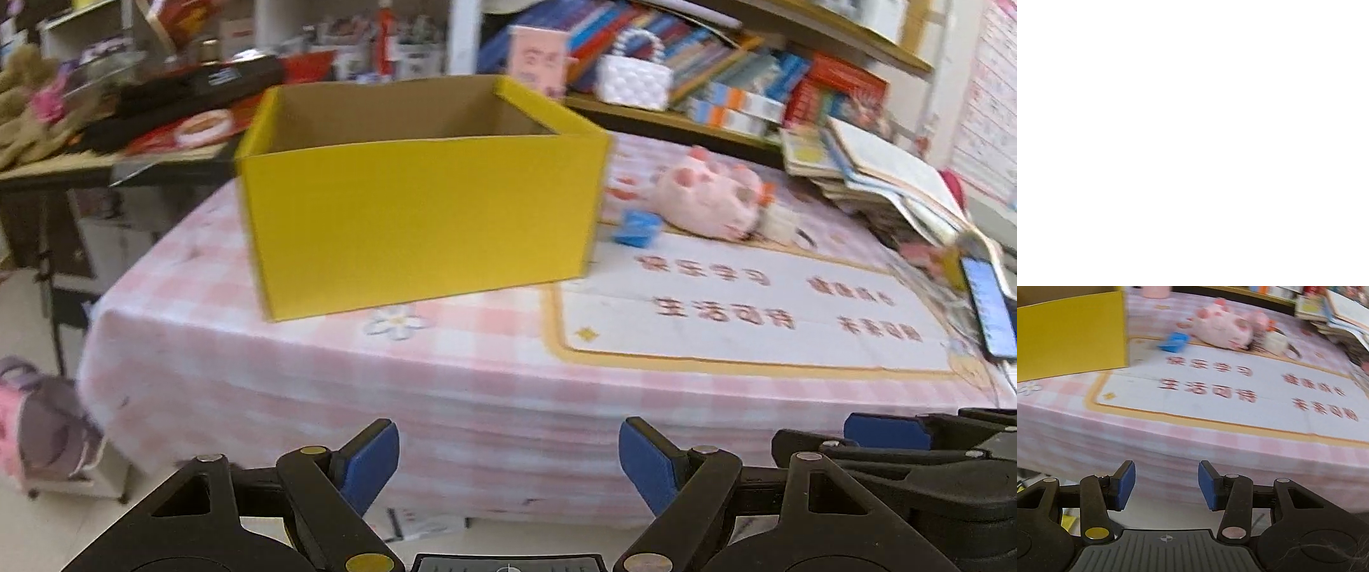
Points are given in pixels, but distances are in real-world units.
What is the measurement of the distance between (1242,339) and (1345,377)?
26.5 cm

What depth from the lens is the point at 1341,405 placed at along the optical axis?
0.353m

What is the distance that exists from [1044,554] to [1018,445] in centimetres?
38.5

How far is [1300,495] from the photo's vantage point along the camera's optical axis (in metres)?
0.082

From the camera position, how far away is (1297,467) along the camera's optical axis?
27.0 centimetres

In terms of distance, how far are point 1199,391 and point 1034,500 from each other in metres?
0.270

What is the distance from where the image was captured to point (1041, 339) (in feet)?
0.816

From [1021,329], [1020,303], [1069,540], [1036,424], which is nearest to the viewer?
[1069,540]

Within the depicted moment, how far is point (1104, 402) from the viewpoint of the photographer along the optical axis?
279 mm

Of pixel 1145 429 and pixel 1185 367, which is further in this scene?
pixel 1185 367

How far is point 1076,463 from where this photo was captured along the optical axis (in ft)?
1.053

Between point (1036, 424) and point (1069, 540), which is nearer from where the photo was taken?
point (1069, 540)

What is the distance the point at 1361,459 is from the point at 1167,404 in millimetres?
292

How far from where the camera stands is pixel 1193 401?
305 mm

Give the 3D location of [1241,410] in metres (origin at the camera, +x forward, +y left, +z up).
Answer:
(0.304, -0.065, 0.023)

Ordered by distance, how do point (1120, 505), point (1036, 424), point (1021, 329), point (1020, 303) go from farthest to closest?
point (1020, 303)
point (1036, 424)
point (1021, 329)
point (1120, 505)

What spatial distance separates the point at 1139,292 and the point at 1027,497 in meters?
0.720

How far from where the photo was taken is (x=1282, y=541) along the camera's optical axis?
56 mm

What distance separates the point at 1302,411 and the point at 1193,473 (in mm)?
186

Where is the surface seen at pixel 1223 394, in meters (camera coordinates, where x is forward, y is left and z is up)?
(0.323, -0.043, 0.048)

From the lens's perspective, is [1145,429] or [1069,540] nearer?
[1069,540]

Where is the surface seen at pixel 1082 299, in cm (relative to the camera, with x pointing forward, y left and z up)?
(23.3, 13.4, 16.0)

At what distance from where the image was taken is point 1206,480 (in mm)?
114
